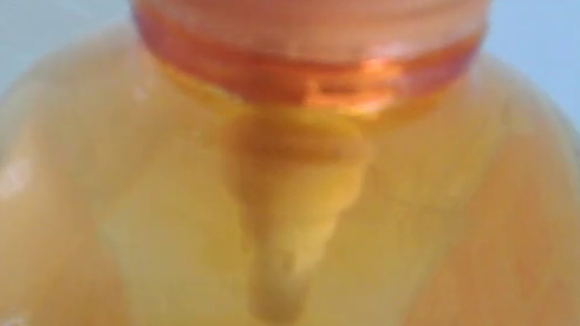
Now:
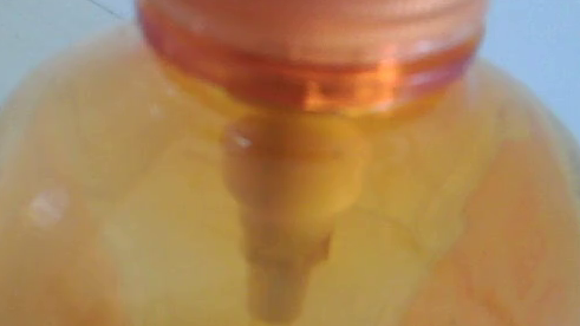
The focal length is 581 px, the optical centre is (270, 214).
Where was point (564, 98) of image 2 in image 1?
out of view
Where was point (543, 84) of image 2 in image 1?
[562, 72]
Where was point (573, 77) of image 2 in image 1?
out of view
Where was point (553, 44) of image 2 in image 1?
[561, 33]
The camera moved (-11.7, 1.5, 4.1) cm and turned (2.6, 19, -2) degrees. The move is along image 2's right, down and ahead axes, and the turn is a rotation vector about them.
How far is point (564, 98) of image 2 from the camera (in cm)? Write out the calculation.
Match in image 1: out of view, so can't triangulate
Depth ≈ 36.9 cm
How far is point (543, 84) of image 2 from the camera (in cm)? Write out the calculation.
Match in image 1: (562, 72)
Lens distortion: small
With the camera's turn undone = (562, 72) rotated by (-2.6, -19, 2) degrees = (351, 118)
Disparity in x = 351 - 543 = -192 px
Pixels from centre = 351 - 270 = 81 px
Depth = (focal length · move right - pixels from centre · move ahead) / disparity = (581 · (-11.7) - 81 · 4.1) / (-192) = (-6797.7 - 332.1) / (-192) = -7129.8 / (-192) = 37.1 cm
